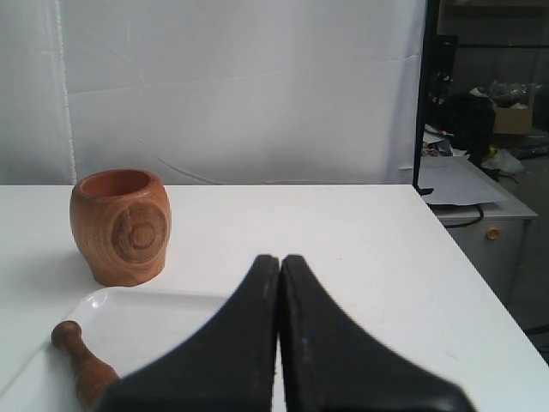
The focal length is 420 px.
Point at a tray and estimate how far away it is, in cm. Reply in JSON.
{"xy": [164, 322], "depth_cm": 41.7}
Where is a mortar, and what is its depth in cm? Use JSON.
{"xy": [121, 225], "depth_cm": 43.0}
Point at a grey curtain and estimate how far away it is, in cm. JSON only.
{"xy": [241, 86], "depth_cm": 75.5}
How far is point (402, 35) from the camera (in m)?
0.733
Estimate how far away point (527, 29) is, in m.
3.243
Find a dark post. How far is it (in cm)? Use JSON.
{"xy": [423, 95], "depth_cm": 78.0}
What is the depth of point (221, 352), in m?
0.068
